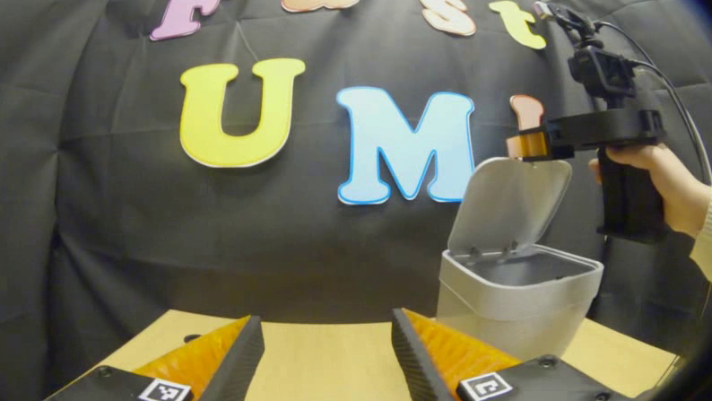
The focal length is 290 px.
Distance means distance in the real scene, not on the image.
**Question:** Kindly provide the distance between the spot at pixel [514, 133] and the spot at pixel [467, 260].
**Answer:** approximately 60.8 cm

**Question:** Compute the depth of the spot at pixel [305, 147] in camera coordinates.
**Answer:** approximately 71.2 cm

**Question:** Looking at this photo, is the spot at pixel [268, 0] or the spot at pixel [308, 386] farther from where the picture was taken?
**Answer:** the spot at pixel [268, 0]

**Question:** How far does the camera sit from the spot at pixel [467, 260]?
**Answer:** approximately 49.1 cm

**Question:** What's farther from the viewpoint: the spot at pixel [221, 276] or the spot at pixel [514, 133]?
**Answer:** the spot at pixel [514, 133]

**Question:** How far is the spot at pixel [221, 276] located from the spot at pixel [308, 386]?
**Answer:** approximately 39.8 cm

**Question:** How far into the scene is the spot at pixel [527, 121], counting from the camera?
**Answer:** approximately 84.1 cm

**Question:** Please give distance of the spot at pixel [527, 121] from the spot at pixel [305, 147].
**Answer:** approximately 76.5 cm

